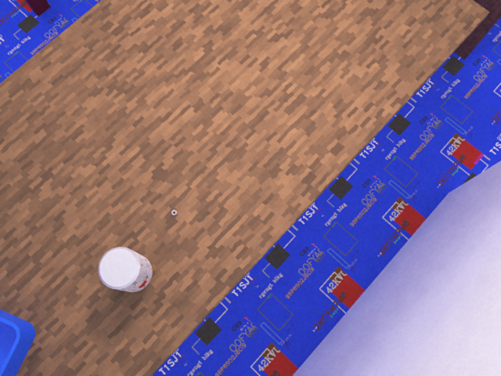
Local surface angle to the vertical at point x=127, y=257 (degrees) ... 89 degrees
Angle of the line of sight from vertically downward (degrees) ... 16 degrees
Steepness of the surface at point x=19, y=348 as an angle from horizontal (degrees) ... 89 degrees
